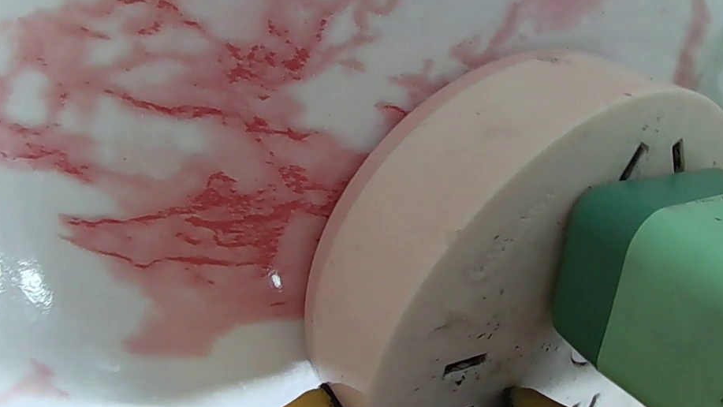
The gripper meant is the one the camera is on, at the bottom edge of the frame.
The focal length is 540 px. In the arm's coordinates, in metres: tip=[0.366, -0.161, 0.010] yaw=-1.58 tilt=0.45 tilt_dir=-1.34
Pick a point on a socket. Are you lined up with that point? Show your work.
Socket: pixel (437, 257)
Going straight down, the gripper lands at: (394, 398)
Offset right in the picture ≈ 0.002 m
Offset up in the picture ≈ 0.038 m
Picture right, in the arm's axes = (cos(yaw), sin(yaw)) = (cos(-1.58), sin(-1.58)) = (-0.009, -1.000)
Picture up, in the arm's axes = (-sin(yaw), cos(yaw)) = (1.000, -0.009)
Move = offset right * picture right + offset up * picture up = 0.002 * (-0.009, -1.000) + 0.038 * (1.000, -0.009) = (0.038, -0.002) m
Goal = tip + move = (0.366, -0.161) + (0.038, -0.002) = (0.404, -0.163) m
Length of the move = sqrt(0.038^2 + (-0.002)^2) = 0.038 m
Lined up (within 0.02 m)? 0.038 >= 0.02, so no
